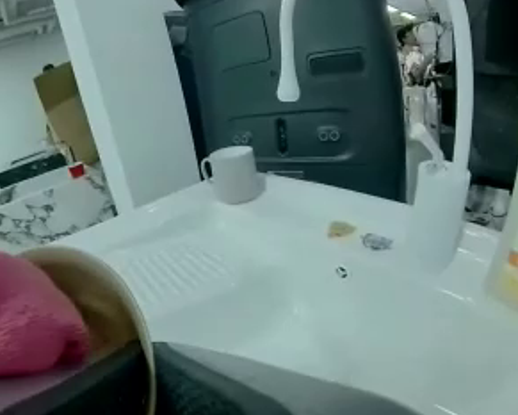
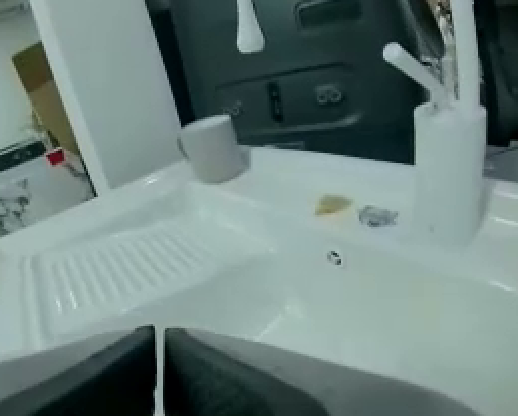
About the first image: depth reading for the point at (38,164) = 1.29 m.
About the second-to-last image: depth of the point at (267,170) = 0.78 m.
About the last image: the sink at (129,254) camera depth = 0.40 m.
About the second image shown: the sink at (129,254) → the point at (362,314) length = 0.30 m.
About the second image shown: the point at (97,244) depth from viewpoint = 0.41 m.
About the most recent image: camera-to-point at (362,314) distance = 0.33 m.
